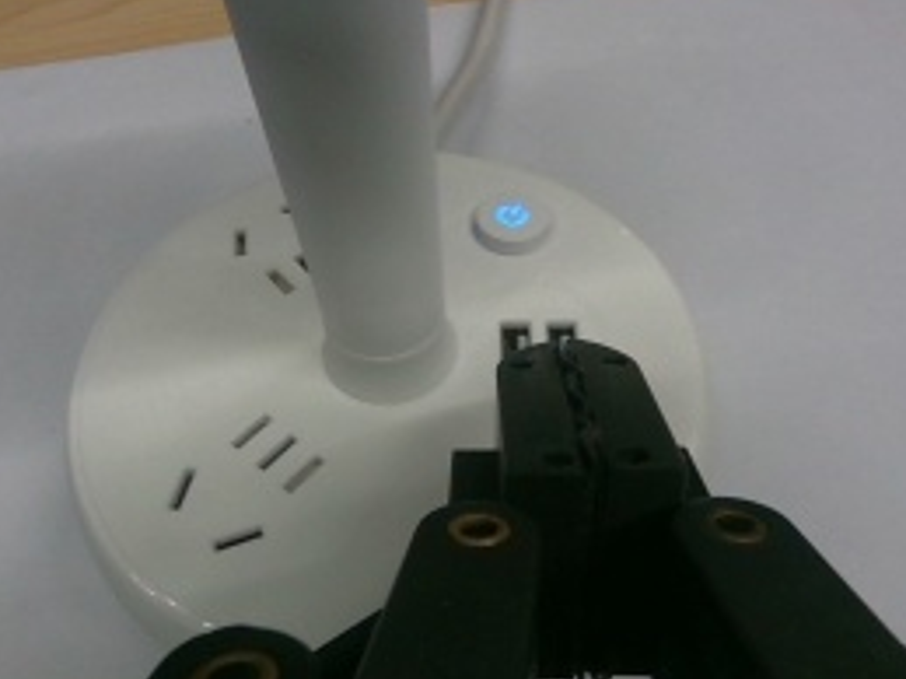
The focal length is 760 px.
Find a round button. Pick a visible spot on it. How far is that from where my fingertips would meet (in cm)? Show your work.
Where the fingertips would meet: at (554, 432), depth ≈ 11.4 cm
Round button: at (512, 215), depth ≈ 15.7 cm
Forward = object depth - fingertip depth = 15.7 - 11.4 = 4.3 cm
Right of the fingertips ≈ -0.5 cm
Down from the fingertips ≈ -4.2 cm
Straight-line distance = √(forward² + right² + down²) = √(4.3² + (-0.5)² + (-4.2)²) = 6.0 cm
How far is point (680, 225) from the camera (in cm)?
20.1
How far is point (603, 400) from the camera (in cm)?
9.2
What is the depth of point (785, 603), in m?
0.06
